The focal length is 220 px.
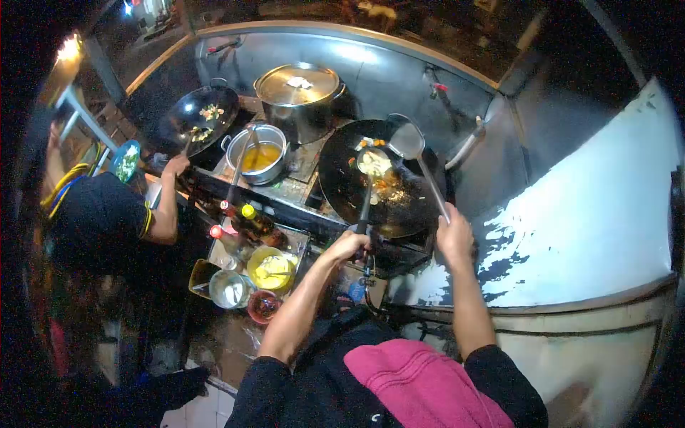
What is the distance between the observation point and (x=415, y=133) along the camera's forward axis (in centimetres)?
65.4

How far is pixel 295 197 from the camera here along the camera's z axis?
2.533ft

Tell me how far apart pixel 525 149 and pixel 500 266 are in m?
0.423

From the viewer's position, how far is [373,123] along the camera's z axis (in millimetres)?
903

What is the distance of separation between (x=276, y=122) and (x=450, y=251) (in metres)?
0.767

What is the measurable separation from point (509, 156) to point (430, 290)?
0.569 meters

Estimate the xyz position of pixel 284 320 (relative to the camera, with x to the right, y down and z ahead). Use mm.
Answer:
(-121, 179, 361)

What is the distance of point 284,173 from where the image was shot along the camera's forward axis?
802 mm

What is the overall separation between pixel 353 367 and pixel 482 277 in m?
0.386

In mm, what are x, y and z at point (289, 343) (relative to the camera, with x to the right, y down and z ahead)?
(-112, 222, 349)

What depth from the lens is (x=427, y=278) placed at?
2.624 ft

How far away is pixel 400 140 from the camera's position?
2.312 feet

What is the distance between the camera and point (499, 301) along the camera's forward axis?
1.247 ft

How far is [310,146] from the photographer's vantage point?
869 mm

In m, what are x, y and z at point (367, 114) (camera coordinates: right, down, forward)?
(0.077, -0.494, 0.916)

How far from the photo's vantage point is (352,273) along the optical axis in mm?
1463
